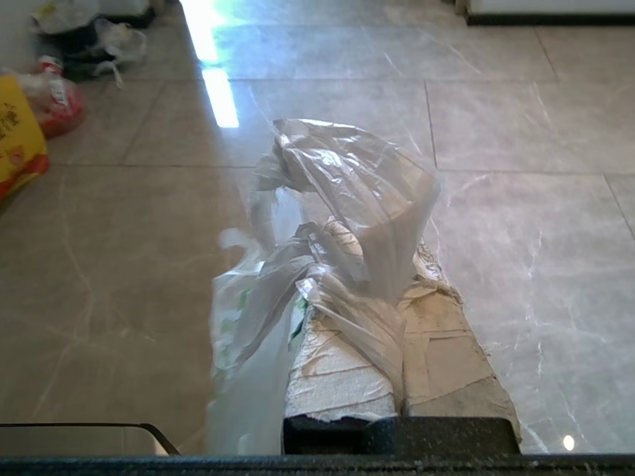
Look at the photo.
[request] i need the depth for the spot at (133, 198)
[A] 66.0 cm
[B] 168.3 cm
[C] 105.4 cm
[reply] C
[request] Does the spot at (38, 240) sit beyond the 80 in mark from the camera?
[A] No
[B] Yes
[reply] A
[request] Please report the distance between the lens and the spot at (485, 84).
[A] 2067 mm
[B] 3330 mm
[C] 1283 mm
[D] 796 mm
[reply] C
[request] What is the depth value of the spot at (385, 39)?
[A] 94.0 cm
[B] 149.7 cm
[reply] B
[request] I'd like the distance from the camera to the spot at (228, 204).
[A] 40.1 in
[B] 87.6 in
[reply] A
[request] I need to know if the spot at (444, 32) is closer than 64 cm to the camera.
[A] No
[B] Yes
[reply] A
